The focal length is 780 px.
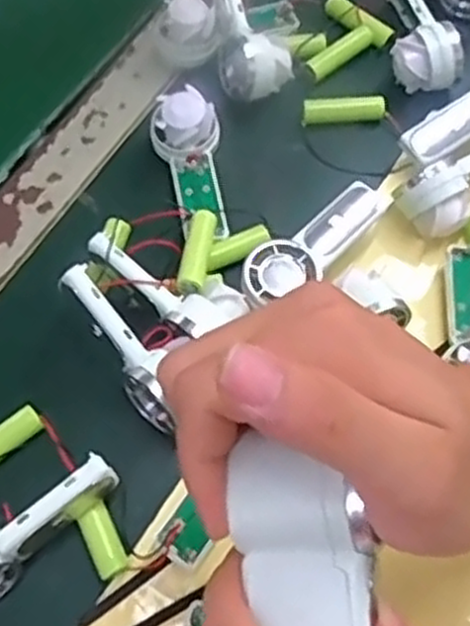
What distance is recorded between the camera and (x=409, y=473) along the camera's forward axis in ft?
0.67

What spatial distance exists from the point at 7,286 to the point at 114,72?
16.1 cm

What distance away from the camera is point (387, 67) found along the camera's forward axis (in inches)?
19.33

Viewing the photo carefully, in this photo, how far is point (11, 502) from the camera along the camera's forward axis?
1.207 ft

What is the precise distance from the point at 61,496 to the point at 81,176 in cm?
20.0

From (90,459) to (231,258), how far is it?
133 mm

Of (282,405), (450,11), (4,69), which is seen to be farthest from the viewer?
(4,69)

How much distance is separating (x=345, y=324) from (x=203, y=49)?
1.016 feet

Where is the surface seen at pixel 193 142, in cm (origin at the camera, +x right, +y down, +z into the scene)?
(-2.4, -9.8, 44.4)

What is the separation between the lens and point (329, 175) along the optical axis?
0.47 metres

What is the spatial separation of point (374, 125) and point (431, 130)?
41 mm

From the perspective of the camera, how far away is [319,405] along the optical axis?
20.3 centimetres

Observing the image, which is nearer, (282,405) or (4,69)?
(282,405)

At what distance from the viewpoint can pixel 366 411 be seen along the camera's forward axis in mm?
209

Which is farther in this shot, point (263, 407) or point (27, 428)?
point (27, 428)

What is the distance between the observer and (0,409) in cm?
40.8

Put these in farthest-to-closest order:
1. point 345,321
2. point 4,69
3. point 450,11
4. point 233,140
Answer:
point 4,69 → point 450,11 → point 233,140 → point 345,321

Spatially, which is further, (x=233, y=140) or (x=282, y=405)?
(x=233, y=140)

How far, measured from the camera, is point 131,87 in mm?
493

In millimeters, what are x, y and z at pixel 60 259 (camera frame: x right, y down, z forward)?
(-98, -30, 440)

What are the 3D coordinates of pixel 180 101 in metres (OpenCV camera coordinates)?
(-0.031, -0.121, 0.439)

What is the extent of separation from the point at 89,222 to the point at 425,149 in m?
0.20

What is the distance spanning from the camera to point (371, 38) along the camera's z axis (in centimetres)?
49.2
